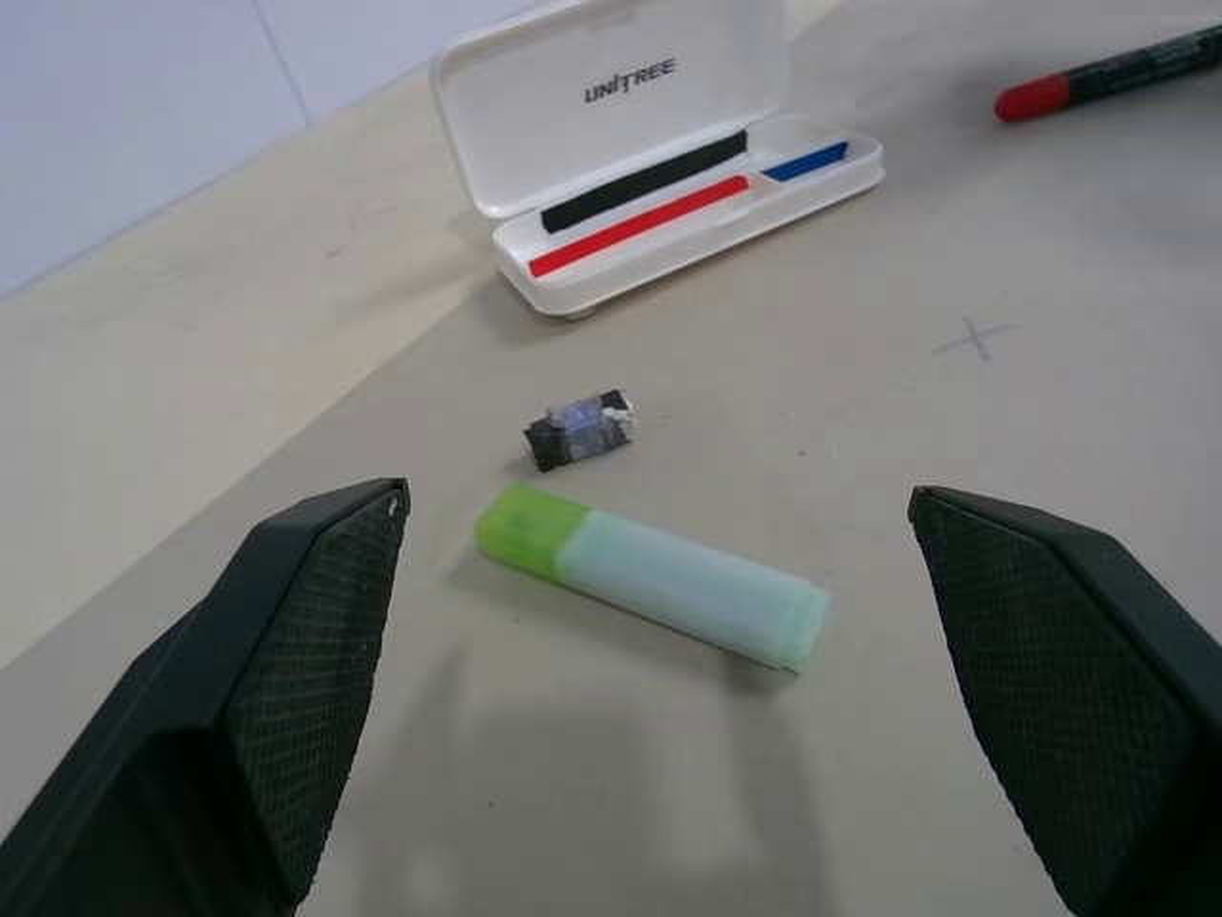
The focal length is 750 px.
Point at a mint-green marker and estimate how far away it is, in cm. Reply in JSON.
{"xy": [739, 606], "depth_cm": 18.6}
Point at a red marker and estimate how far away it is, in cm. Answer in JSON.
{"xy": [1194, 52], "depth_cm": 35.9}
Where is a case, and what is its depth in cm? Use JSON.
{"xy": [596, 109], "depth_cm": 34.1}
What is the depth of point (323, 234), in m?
0.46
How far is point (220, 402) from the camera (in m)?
0.33
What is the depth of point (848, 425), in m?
0.23
